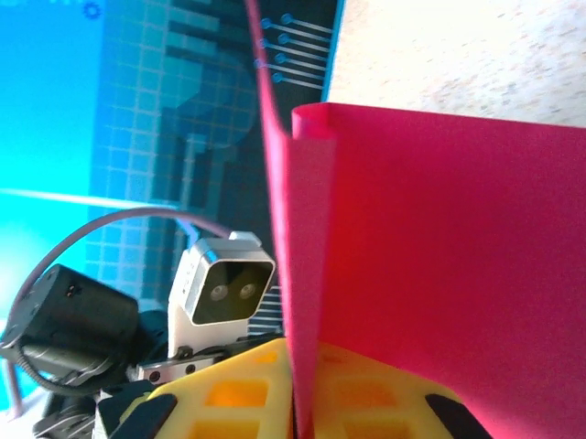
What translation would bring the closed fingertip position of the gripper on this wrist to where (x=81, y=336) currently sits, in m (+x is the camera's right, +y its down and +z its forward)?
(-0.130, 0.034, 0.121)

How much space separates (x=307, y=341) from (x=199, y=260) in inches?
5.13

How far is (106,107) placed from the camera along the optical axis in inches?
24.83

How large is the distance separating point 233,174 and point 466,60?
0.484 meters

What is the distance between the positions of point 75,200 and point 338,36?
56.6 cm

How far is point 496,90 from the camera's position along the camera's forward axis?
280 mm

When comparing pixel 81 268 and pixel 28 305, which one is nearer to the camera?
pixel 28 305

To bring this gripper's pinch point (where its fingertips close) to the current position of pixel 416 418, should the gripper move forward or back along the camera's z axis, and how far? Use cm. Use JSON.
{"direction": "back", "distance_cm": 3.7}

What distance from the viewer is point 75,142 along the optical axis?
625mm

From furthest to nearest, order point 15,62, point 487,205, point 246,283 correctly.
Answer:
point 15,62 → point 246,283 → point 487,205

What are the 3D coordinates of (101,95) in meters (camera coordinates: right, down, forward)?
(-0.340, -0.225, 0.625)

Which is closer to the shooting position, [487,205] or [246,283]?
[487,205]

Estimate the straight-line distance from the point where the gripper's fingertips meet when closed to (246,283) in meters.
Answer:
0.108

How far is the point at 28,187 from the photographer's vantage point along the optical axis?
2.003 ft

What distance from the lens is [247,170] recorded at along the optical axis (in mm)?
717

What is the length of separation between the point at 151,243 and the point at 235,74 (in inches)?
14.21

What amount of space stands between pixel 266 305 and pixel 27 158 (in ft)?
1.641

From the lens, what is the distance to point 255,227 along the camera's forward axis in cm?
74.0

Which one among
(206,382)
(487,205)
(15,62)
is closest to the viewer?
(206,382)

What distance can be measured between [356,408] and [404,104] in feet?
1.326

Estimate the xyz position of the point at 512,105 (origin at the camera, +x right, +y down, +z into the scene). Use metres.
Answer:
(0.162, -0.087, 0.264)

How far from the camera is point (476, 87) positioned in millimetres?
301

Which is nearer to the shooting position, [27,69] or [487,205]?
[487,205]

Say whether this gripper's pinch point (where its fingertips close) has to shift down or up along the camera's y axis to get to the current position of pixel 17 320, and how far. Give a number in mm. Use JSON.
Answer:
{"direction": "down", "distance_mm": 23}

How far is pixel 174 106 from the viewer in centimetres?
66.1

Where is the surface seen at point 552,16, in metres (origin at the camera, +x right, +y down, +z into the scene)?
(0.175, -0.140, 0.241)

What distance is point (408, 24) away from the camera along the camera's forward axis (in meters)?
0.420
